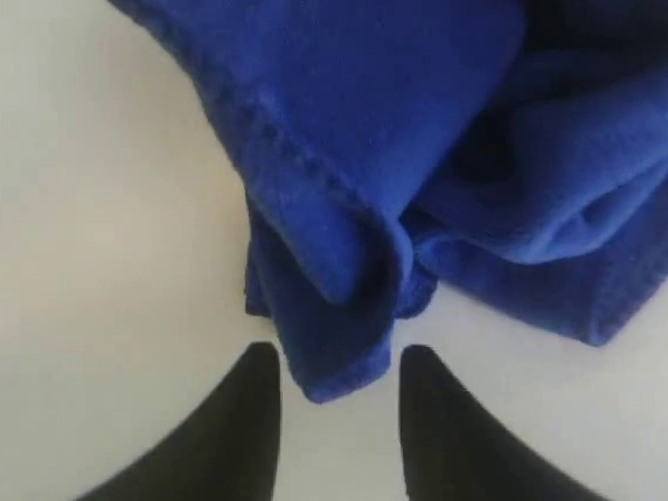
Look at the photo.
Prompt: Give me the depth of pixel <65, 273>. Round it.
Response: around 9 in

Prompt: More than 16 in between the camera and pixel <119, 110>?
Response: no

Prompt: How far is pixel <106, 131> from me, looking through this camera? Round it.
Response: around 9 in

Prompt: how far between pixel <102, 387> and pixel <74, 92>
Round it.
Response: around 5 in

